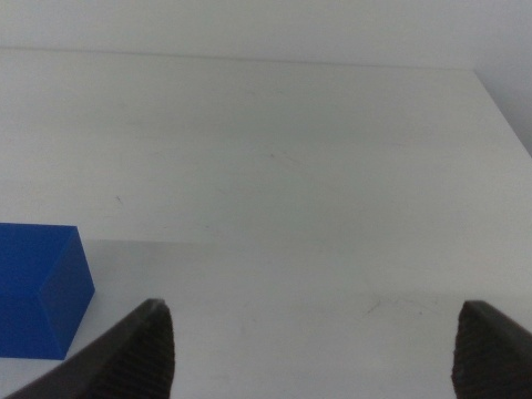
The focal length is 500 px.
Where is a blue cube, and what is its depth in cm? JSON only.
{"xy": [17, 289], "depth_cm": 23.9}
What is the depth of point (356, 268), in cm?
33.2
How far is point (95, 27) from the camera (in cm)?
60.0
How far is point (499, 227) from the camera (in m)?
0.372
